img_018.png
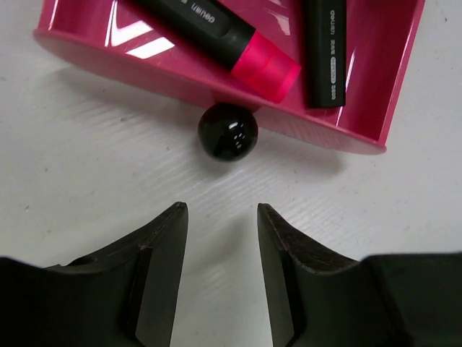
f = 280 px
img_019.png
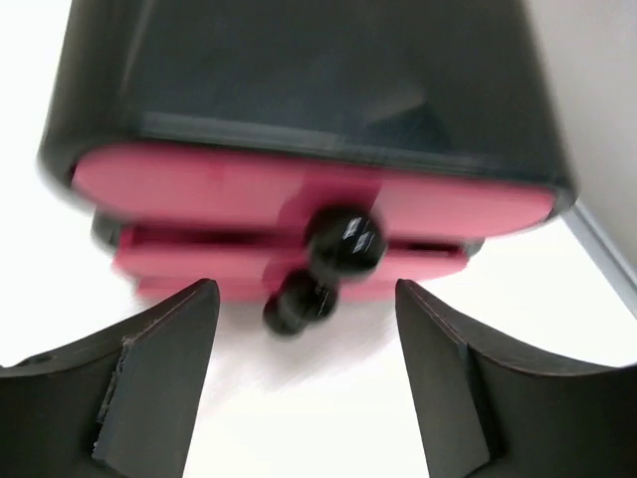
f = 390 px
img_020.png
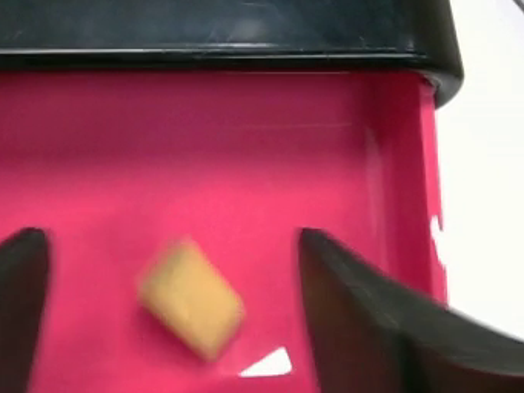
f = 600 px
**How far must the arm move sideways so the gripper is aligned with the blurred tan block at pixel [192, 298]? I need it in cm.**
Right: 0.5 centimetres.

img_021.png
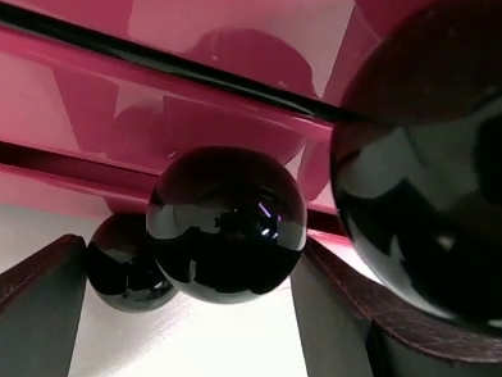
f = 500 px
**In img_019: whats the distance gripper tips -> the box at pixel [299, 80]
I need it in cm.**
7.3 centimetres.

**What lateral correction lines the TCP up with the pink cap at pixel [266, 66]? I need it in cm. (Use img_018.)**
Right: 2.3 centimetres.

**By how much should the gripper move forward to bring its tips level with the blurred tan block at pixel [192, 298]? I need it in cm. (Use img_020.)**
1.5 centimetres.

